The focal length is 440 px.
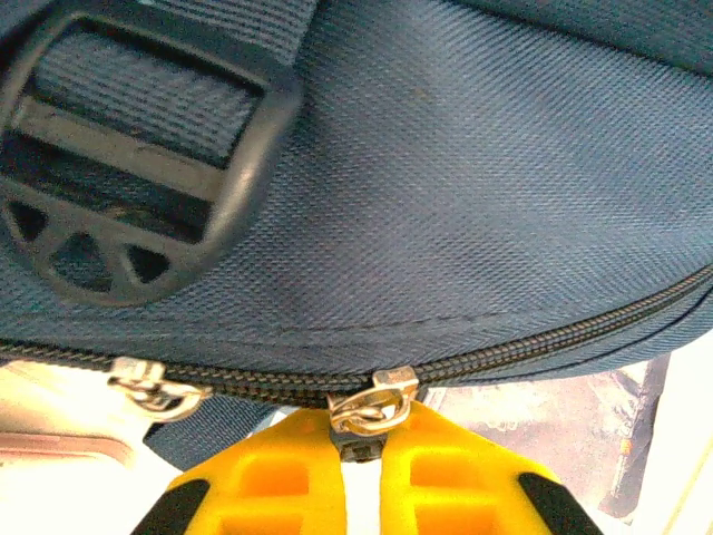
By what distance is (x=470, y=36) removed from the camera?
2.39 inches

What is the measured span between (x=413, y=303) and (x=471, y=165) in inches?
0.87

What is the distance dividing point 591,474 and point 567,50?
26.2cm

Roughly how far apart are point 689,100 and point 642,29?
16 mm

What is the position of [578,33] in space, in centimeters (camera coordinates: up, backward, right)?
(3.4, -6.3, 3.2)

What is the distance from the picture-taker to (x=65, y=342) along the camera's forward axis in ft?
0.22

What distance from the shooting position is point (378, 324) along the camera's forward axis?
2.63 inches

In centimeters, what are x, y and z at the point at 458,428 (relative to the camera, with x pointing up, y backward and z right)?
(-2.9, -7.9, 1.8)

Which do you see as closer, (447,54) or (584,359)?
(447,54)

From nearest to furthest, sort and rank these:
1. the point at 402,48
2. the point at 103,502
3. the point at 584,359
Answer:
1. the point at 402,48
2. the point at 584,359
3. the point at 103,502

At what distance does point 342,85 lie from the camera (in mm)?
61

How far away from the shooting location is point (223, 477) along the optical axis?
0.06 meters

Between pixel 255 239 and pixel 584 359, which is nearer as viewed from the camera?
pixel 255 239

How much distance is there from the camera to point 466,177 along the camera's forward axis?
6.4 cm

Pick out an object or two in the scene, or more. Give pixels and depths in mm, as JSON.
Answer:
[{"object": "black strap buckle", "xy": [124, 213], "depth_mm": 54}]

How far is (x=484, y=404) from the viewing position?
236mm

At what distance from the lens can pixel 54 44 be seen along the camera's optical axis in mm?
50

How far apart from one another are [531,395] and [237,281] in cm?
22.7
